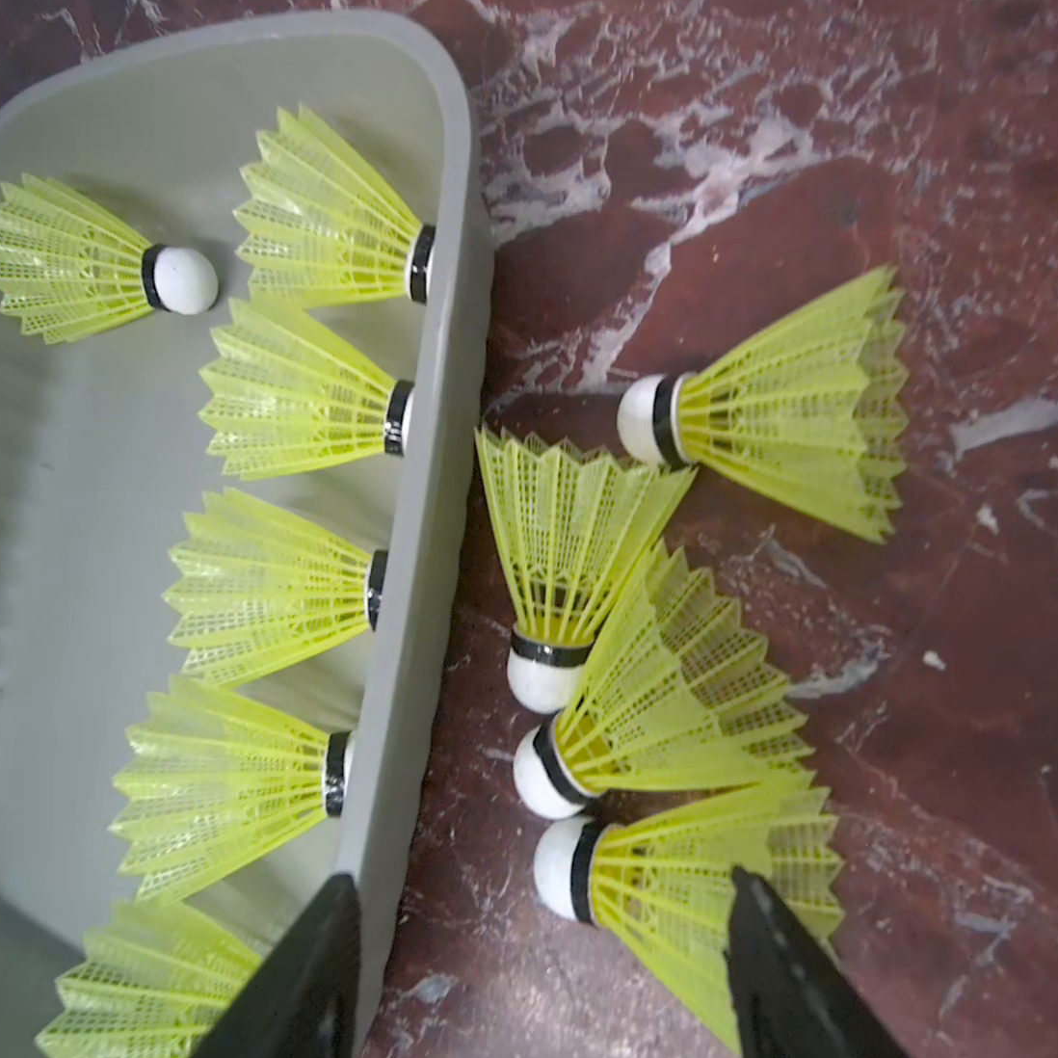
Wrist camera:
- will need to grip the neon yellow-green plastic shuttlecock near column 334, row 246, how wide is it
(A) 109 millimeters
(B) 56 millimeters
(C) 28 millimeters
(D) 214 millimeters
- (B) 56 millimeters
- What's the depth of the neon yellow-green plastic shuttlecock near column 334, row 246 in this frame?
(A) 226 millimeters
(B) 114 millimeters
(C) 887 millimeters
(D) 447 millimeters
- (A) 226 millimeters
